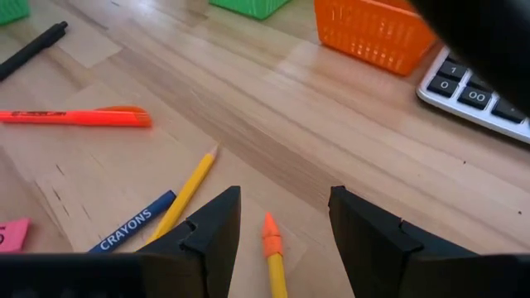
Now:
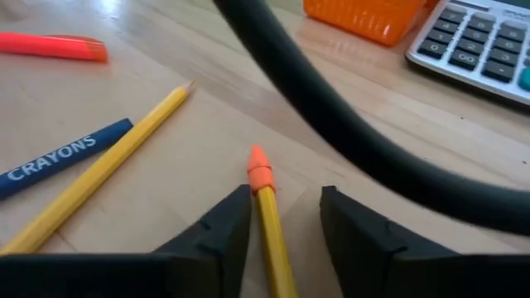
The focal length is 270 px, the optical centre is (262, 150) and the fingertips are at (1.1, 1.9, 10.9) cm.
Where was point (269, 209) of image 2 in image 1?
[277, 274]
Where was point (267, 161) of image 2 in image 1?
[277, 229]
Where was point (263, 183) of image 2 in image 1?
[273, 250]
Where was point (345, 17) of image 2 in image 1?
[359, 48]
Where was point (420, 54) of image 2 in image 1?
[429, 91]
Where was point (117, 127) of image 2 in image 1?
[164, 198]
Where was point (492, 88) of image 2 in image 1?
[500, 129]
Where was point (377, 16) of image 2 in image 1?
[388, 49]
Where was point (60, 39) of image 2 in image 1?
[113, 112]
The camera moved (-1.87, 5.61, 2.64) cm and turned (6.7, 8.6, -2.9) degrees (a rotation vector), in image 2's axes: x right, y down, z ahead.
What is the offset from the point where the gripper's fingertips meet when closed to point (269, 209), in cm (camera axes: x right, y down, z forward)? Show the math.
In image 1: (277, 274)
Lens distortion: small
Without the rotation = (277, 274) rotated by (-6.7, -8.6, 2.9) degrees = (228, 315)
Shift in y = 315 - 209 = 106 px
Pixels from centre = 315 - 150 = 165 px
Depth = (focal length · move down - pixels from centre · move ahead) / shift = (270 · 5.61 - 165 · 2.64) / 106 = (1514.7 - 435.6) / 106 = 1079.1 / 106 = 10.2 cm
Right of the camera = (x - centre x) · depth / focal length = (269 - 262) · 10.2 / 270 = 0.3 cm
Down from the camera = (y - centre y) · depth / focal length = (209 - 150) · 10.2 / 270 = 2.2 cm
From the fingertips = (right, down, depth) - fingertips = (0.3, 2.2, 10.2) - (1.1, 1.9, 10.9) = (-0.8, 0.3, -0.7) cm
Would closing now pinch that exact spot? yes
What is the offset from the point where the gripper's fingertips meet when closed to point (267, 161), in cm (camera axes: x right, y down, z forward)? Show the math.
In image 1: (277, 229)
Lens distortion: small
Without the rotation = (277, 229) rotated by (-6.7, -8.6, 2.9) degrees = (231, 265)
Shift in y = 265 - 161 = 104 px
Pixels from centre = 265 - 150 = 115 px
Depth = (focal length · move down - pixels from centre · move ahead) / shift = (270 · 5.61 - 115 · 2.64) / 104 = (1514.7 - 303.6) / 104 = 1211.1 / 104 = 11.6 cm
Right of the camera = (x - centre x) · depth / focal length = (267 - 262) · 11.6 / 270 = 0.2 cm
Down from the camera = (y - centre y) · depth / focal length = (161 - 150) · 11.6 / 270 = 0.5 cm
From the fingertips = (right, down, depth) - fingertips = (0.2, 0.5, 11.6) - (1.1, 1.9, 10.9) = (-0.9, -1.4, 0.7) cm
Would closing now pinch that exact spot? maybe
